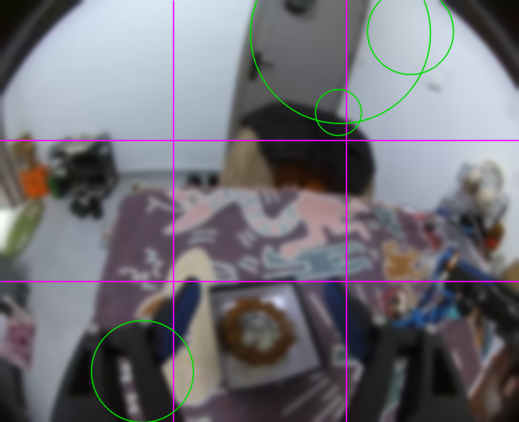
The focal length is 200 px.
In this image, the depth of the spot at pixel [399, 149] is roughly 92.0 cm.
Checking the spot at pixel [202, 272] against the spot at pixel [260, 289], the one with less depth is the spot at pixel [260, 289].
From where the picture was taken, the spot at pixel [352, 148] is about 58.5 cm away.
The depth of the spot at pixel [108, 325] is 17.6 cm.
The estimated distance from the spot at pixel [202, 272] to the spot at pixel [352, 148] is 59.7 cm.
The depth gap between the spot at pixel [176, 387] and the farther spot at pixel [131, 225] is 13.8 cm.
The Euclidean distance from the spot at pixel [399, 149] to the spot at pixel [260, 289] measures 120.0 cm.
